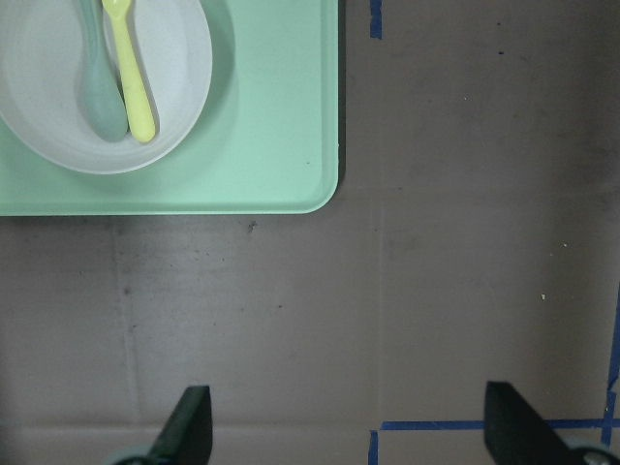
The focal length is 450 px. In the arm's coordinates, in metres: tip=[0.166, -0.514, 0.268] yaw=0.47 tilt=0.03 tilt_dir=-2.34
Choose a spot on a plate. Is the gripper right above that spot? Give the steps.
Plate: pixel (42, 39)
Going straight down, the gripper lands at: (332, 259)
Gap right in the image ≈ -0.249 m
Gap up in the image ≈ 0.205 m
Image right, in the arm's axes = (cos(yaw), sin(yaw)) = (cos(0.47), sin(0.47)) = (0.892, 0.453)
Image up, in the arm's axes = (-sin(yaw), cos(yaw)) = (-0.453, 0.892)
Move = gap right * image right + gap up * image up = -0.249 * (0.892, 0.453) + 0.205 * (-0.453, 0.892) = (-0.315, 0.070) m
Target = tip + move = (0.166, -0.514) + (-0.315, 0.070) = (-0.149, -0.444) m
Length of the move = sqrt((-0.315)^2 + 0.070^2) = 0.323 m
Lined up (within 0.02 m)? 0.323 >= 0.02, so no
